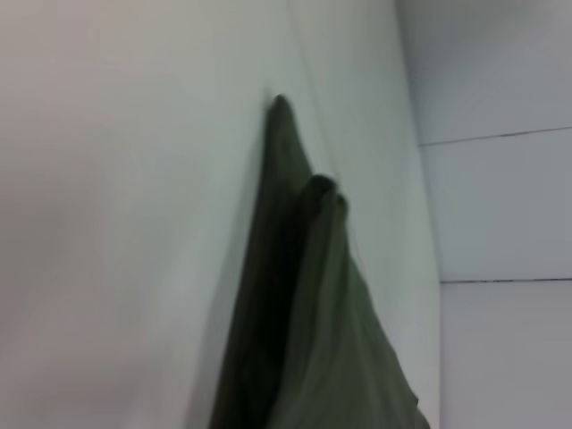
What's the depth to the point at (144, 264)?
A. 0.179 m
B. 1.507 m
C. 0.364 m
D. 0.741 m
A.
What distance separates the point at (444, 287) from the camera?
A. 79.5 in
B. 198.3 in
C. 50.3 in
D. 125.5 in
C.
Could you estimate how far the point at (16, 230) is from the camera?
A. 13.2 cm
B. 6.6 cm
A.
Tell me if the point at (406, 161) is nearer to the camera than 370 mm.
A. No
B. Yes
A.
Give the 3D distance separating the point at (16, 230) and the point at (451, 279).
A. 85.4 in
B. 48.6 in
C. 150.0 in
B.
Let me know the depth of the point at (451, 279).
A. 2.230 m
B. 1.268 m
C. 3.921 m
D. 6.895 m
B.
